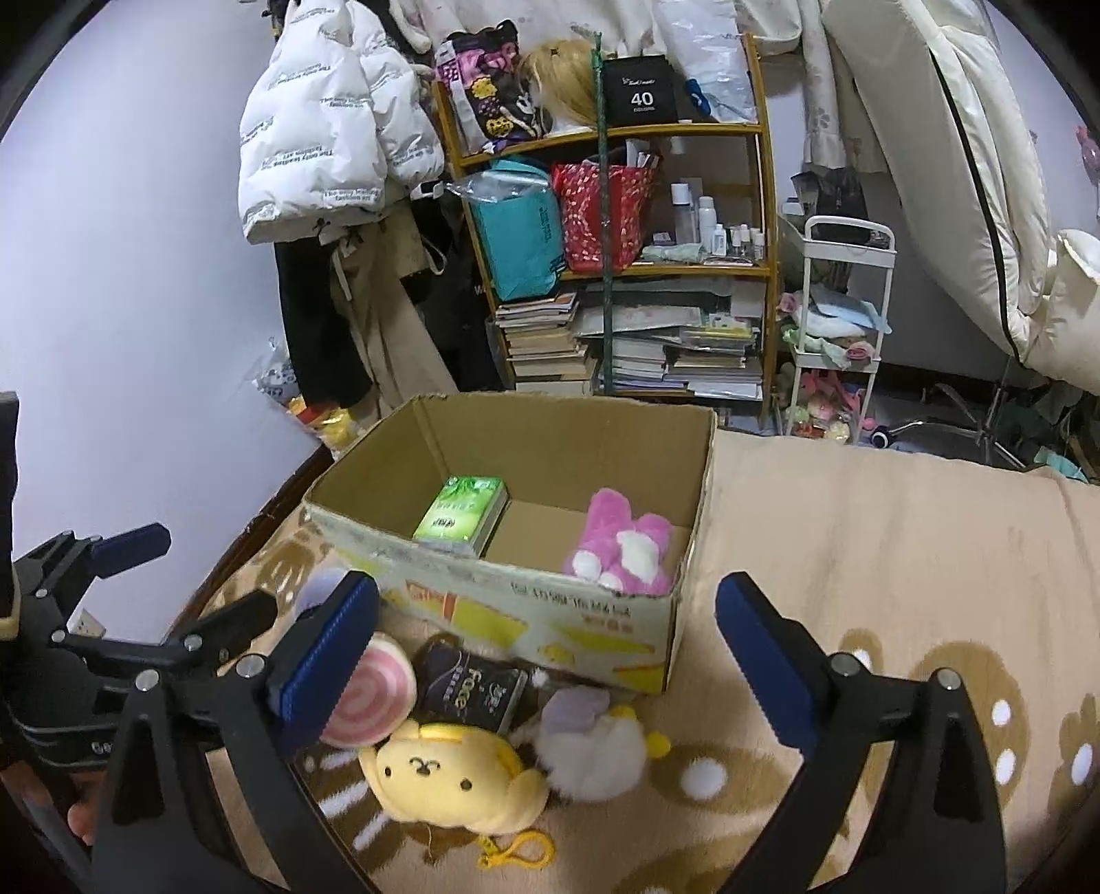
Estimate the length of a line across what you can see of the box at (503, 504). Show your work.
Actual size ≈ 17.3 cm
Endpoints: (478, 639), (525, 394)
Size in the image = √((525 - 478)² + (639 - 394)²) = 249 px
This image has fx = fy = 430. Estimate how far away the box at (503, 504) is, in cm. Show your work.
Distance from the camera = focal length × actual size / size in the image = 430 × 17.3 / 249 = 29.9 cm
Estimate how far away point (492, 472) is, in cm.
36.5
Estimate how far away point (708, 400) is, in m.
1.030
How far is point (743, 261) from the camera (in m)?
0.801
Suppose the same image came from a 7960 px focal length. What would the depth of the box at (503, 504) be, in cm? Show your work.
Distance from the camera = focal length × actual size / size in the image = 7960 × 17.3 / 249 = 553.0 cm
